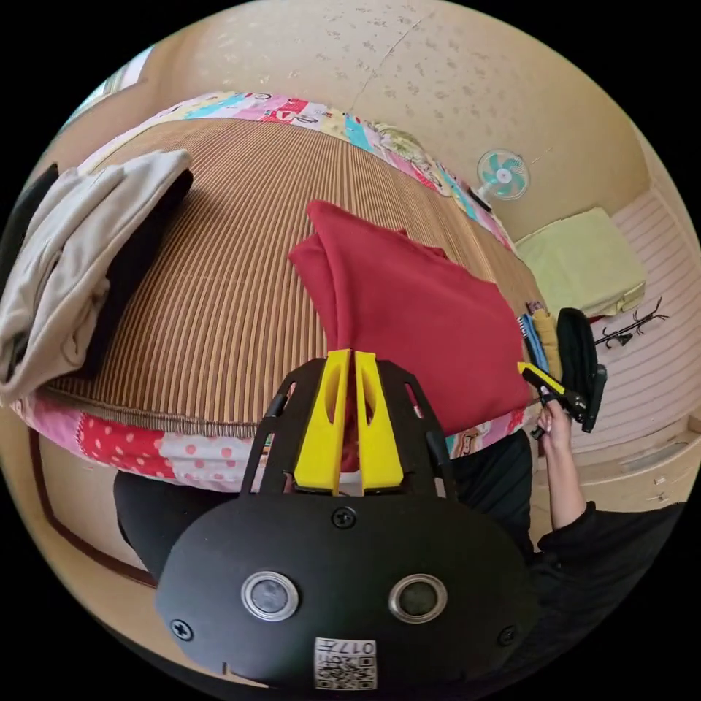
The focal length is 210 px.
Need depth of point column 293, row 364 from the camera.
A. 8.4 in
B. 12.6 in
A
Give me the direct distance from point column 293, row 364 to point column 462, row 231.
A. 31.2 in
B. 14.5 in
A
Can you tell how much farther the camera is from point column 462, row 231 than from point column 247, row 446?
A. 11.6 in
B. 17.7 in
B
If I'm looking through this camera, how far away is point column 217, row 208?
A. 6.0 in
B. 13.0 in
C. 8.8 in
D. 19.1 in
C
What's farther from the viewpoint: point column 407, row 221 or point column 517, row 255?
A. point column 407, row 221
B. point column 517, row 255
B
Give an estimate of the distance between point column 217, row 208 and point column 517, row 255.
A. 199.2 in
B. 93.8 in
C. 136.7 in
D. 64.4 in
D
